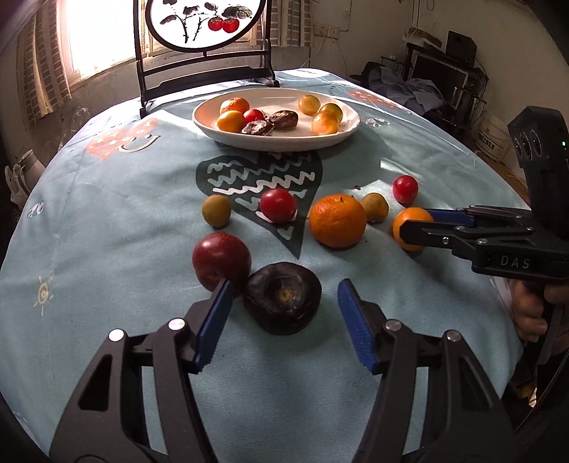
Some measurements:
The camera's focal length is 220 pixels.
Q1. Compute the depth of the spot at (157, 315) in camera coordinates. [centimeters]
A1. 12.4 cm

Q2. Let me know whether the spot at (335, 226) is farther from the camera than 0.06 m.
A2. yes

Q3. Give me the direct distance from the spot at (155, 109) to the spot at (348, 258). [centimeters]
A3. 52.2 cm

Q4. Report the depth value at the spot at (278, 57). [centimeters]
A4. 95.4 cm

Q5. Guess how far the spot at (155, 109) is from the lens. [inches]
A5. 15.7 in

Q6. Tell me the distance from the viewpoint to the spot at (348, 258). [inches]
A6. 6.4 in

